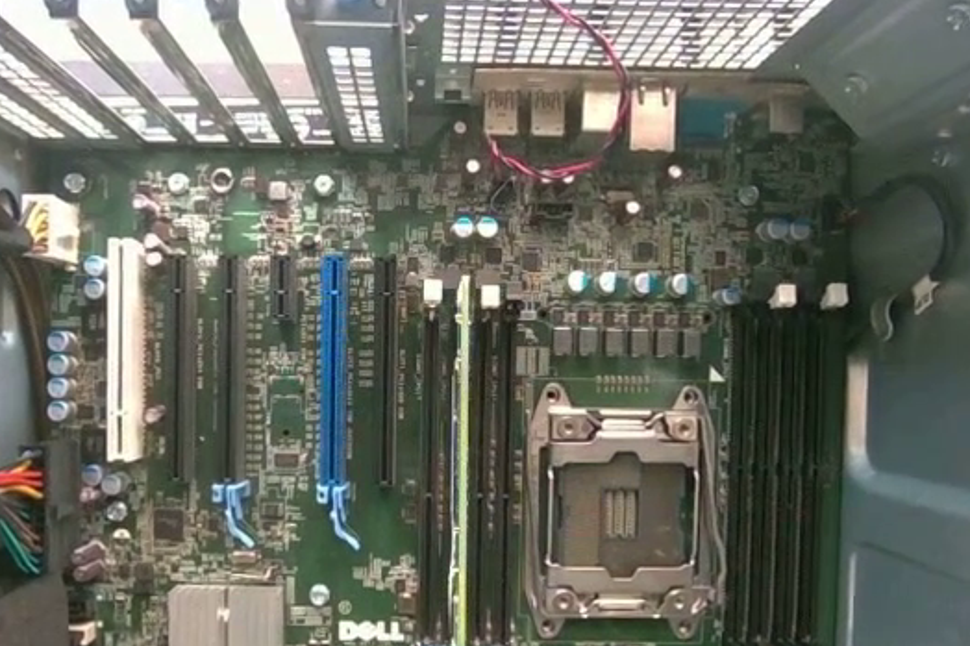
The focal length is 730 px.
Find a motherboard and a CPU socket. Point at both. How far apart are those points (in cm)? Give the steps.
Motherboard: pixel (295, 480), depth ≈ 29.7 cm
CPU socket: pixel (615, 502), depth ≈ 29.6 cm
Offset across the image ≈ 13.0 cm
Depth offset = 29.7 - 29.6 = 0.1 cm
Total distance = √(offset across the image² + depth offset²) = √(13.0² + 0.1²) = 13.0 cm
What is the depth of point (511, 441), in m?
0.294
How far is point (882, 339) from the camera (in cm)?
27.7
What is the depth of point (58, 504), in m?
0.278
